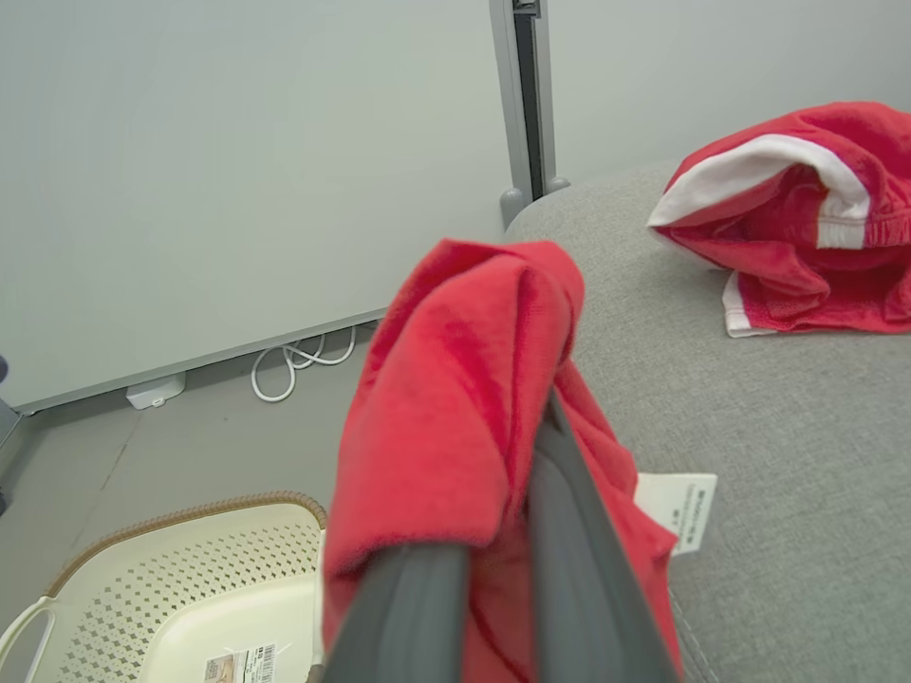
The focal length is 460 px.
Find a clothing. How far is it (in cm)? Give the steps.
Pixel: (838, 200)
Edge pixels: (825, 105), (831, 328)
Span in pixels = sqrt((831 - 825)**2 + (328 - 105)**2) = 223 px
Physical span ~ 11.3 cm
Distance = focal length * physical span / span in pixels = 460 * 11.3 / 223 = 23.3 cm
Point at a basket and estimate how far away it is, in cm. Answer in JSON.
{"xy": [185, 603], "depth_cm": 52.6}
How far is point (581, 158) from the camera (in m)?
0.745
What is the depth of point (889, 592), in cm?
16.6
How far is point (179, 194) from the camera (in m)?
0.632
